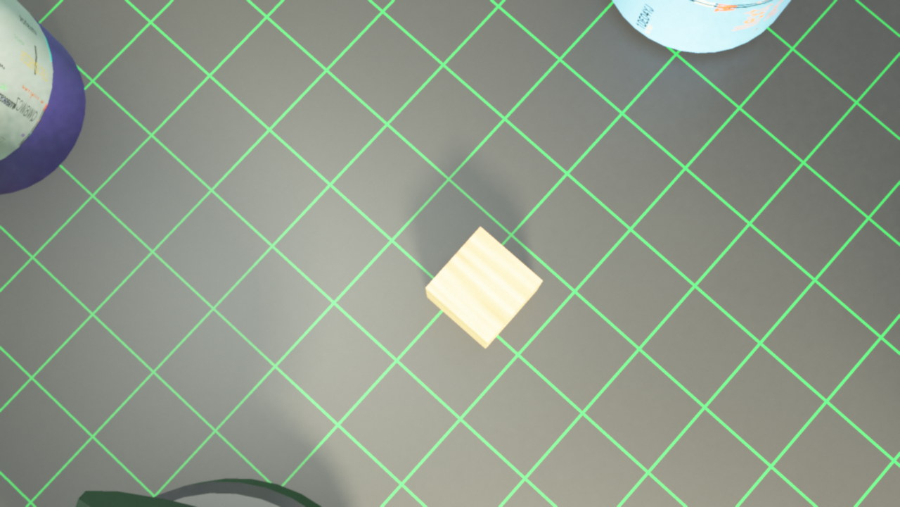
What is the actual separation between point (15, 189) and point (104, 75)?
0.197 ft

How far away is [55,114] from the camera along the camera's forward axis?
446 millimetres

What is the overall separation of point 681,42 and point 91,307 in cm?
26.6

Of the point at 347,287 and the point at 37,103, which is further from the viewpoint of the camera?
the point at 347,287

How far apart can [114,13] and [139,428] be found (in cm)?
17.6

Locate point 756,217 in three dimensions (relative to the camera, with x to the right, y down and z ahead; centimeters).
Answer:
(12.7, -1.5, 46.9)

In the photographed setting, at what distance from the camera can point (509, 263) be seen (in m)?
0.434

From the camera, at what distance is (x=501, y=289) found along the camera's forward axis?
43.3cm

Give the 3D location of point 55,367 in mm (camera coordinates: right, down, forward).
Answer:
(-161, 47, 460)

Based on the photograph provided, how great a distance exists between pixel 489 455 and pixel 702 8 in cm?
19.3

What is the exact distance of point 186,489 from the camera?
0.421 meters

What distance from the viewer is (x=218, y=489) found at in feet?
1.378

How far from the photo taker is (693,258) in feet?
1.531

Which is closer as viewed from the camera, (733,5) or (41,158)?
(733,5)

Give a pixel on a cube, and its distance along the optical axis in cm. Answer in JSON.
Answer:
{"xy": [482, 287], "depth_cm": 43.3}

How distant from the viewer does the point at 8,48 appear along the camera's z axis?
39.3 cm

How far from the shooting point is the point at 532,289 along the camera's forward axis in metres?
0.433

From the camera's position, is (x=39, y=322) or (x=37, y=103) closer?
(x=37, y=103)
